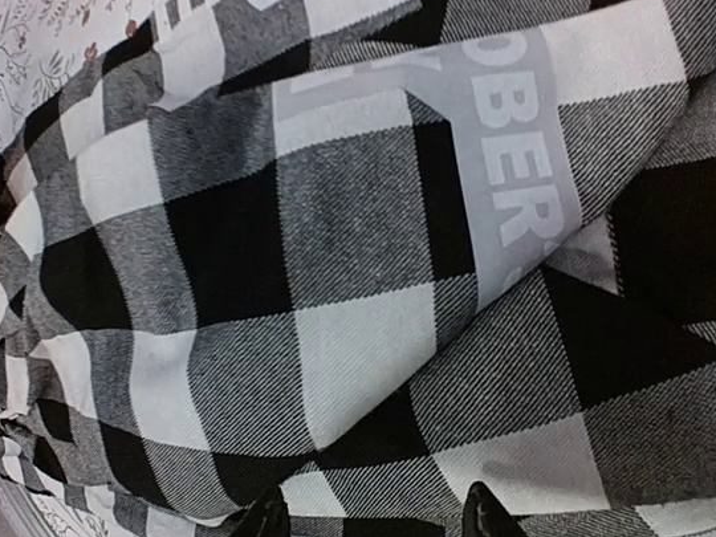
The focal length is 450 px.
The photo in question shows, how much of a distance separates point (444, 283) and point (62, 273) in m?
0.127

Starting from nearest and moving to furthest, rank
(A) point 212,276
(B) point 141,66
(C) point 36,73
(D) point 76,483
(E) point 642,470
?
(E) point 642,470, (A) point 212,276, (B) point 141,66, (D) point 76,483, (C) point 36,73

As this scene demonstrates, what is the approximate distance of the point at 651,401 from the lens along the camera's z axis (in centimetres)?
8.3

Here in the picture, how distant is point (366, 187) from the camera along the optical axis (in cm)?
9.9

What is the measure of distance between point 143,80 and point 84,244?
0.077 m

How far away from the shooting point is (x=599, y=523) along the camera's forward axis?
9.3 centimetres

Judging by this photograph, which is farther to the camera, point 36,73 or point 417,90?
point 36,73

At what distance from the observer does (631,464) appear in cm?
8.4

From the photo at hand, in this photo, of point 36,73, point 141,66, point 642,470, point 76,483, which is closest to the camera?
point 642,470

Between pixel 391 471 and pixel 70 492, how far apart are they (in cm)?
22.0

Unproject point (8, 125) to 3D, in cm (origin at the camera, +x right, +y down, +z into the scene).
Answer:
(-25.8, -10.6, 25.3)

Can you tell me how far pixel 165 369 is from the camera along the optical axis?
0.411 ft

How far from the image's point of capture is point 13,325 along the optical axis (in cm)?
17.7

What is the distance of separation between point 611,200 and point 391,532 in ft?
0.360

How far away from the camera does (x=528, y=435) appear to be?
95 mm

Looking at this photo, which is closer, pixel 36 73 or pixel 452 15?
pixel 452 15

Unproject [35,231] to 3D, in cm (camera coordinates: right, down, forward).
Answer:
(-12.1, -1.4, 14.0)

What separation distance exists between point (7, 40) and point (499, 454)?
42.8 cm

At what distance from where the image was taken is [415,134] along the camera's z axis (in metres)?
0.097

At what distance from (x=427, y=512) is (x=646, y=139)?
110 mm

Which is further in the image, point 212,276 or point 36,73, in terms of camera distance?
point 36,73

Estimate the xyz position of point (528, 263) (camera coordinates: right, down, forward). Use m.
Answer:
(0.037, -0.001, 0.095)

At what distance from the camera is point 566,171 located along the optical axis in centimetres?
8.9
